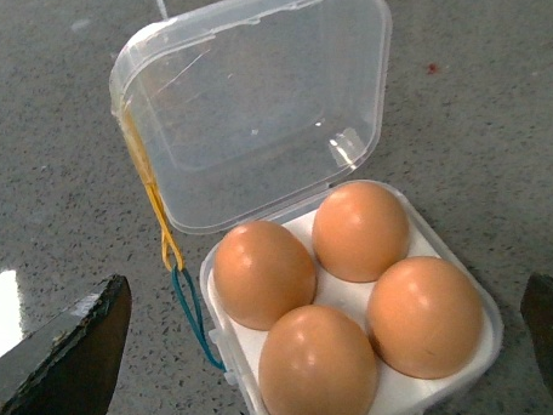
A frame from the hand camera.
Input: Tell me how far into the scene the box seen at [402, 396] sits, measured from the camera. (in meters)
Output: 0.173 m
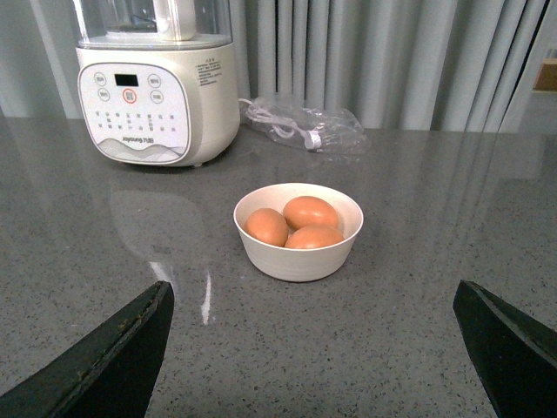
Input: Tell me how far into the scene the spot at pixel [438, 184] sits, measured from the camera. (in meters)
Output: 0.493 m
